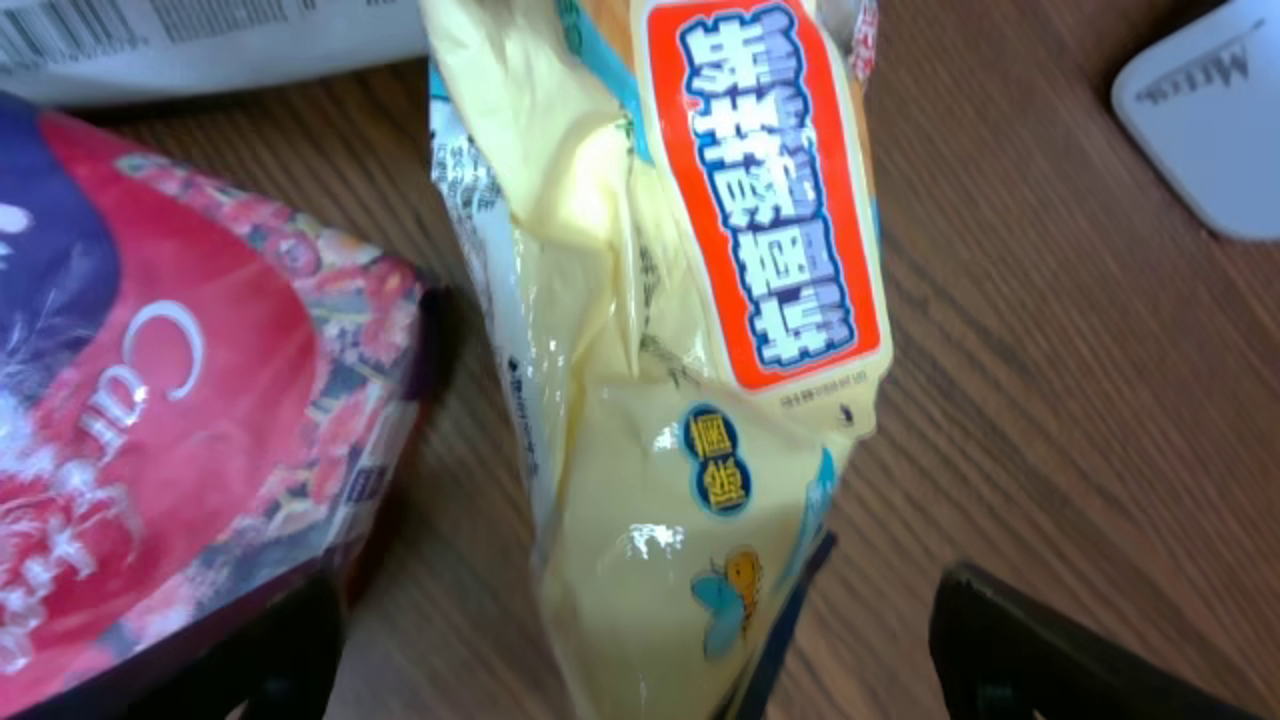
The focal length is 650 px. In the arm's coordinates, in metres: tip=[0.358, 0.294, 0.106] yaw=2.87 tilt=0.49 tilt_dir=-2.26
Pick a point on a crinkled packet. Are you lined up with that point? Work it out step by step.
Crinkled packet: pixel (651, 163)
Where the gripper would land: (607, 552)
Error right in the picture ≈ 0.011 m
Error up in the picture ≈ 0.076 m
Picture right, in the arm's axes = (cos(yaw), sin(yaw)) = (cos(2.87), sin(2.87)) = (-0.963, 0.268)
Picture up, in the arm's axes = (-sin(yaw), cos(yaw)) = (-0.268, -0.963)
Move = error right * picture right + error up * picture up = 0.011 * (-0.963, 0.268) + 0.076 * (-0.268, -0.963) = (-0.031, -0.070) m
Target = tip + move = (0.358, 0.294) + (-0.031, -0.070) = (0.327, 0.224) m
Length of the move = sqrt((-0.031)^2 + (-0.070)^2) = 0.077 m
Lined up (within 0.02 m)? 0.077 >= 0.02, so no
